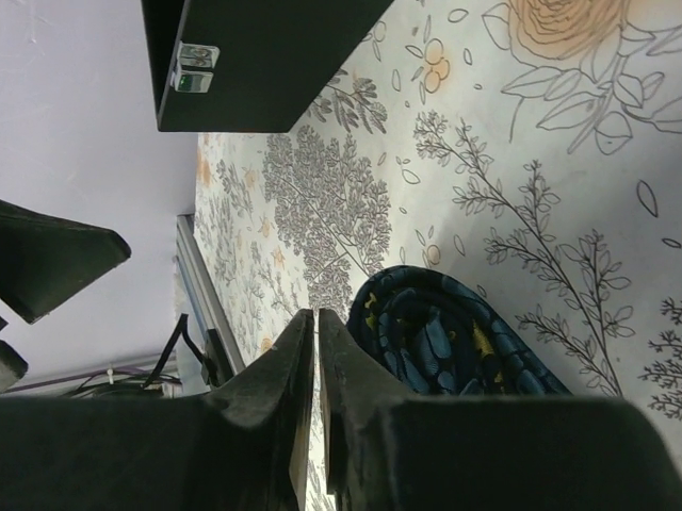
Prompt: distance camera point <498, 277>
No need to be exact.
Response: Looks like 15 centimeters.

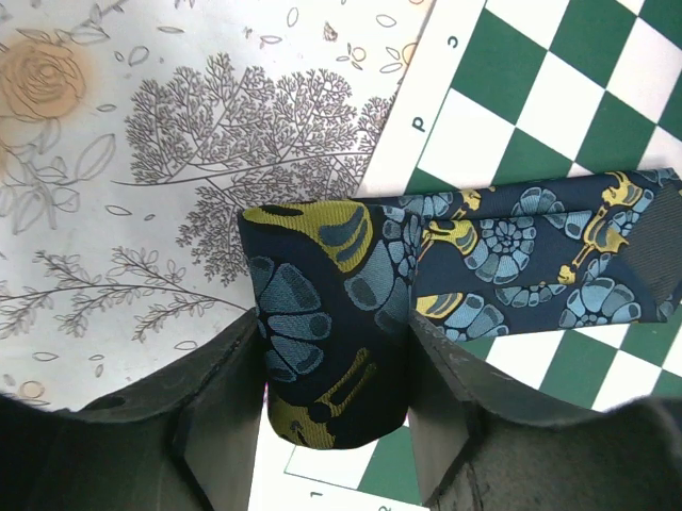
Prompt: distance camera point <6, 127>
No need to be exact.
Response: Looks like 16 centimeters.

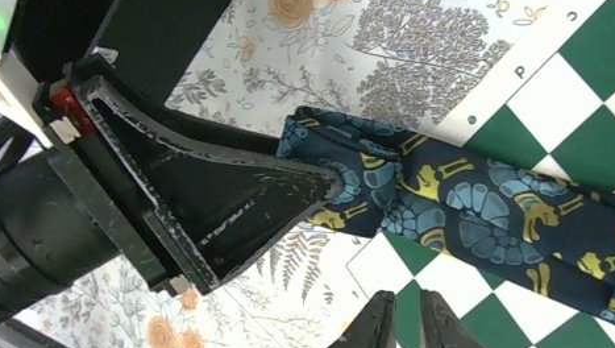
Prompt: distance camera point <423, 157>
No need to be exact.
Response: Looks like 32 centimeters.

